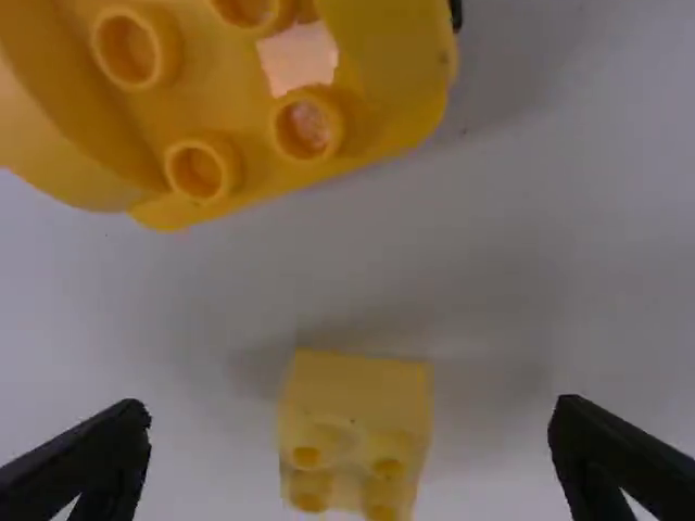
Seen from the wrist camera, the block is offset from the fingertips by 0.1 centimetres right.
